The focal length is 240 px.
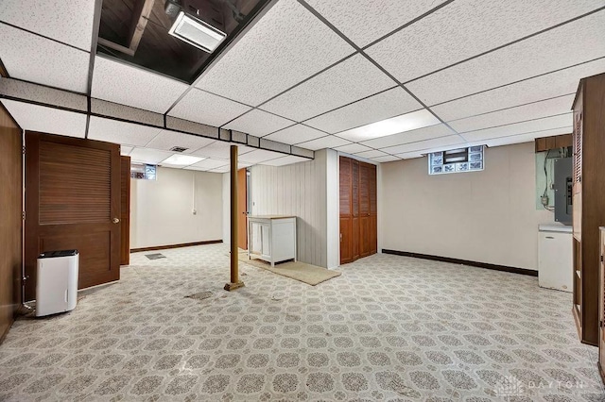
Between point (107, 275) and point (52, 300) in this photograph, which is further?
point (107, 275)

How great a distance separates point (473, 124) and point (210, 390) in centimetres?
439

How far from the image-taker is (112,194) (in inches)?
160

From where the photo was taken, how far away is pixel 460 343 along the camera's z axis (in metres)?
2.30

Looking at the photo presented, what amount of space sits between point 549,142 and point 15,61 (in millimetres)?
7022

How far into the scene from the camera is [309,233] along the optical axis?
5348 millimetres

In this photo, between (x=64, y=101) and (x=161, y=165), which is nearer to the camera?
(x=64, y=101)

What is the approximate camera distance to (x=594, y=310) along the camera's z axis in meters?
2.20

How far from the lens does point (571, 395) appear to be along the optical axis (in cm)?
167

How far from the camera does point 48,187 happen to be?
134 inches

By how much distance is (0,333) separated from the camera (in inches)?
90.2

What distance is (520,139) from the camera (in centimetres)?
429

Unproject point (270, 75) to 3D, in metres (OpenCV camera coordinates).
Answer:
(-0.28, -1.13, 2.13)

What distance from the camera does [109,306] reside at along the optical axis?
10.3 ft

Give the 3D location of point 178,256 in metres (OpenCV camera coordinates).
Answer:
(-3.26, 1.45, 6.21)

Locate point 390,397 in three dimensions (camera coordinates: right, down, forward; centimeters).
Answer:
(62, 139, 167)

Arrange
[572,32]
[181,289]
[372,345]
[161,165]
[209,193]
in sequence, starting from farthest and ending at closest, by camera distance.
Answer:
[209,193]
[161,165]
[181,289]
[372,345]
[572,32]

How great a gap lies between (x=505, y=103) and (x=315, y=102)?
2195 mm

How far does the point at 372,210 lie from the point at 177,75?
551 cm

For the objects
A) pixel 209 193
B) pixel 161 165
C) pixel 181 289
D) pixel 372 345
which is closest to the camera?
pixel 372 345

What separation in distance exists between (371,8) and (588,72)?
2.20m

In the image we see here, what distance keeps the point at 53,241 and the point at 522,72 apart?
19.6ft

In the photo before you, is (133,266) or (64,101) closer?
(64,101)
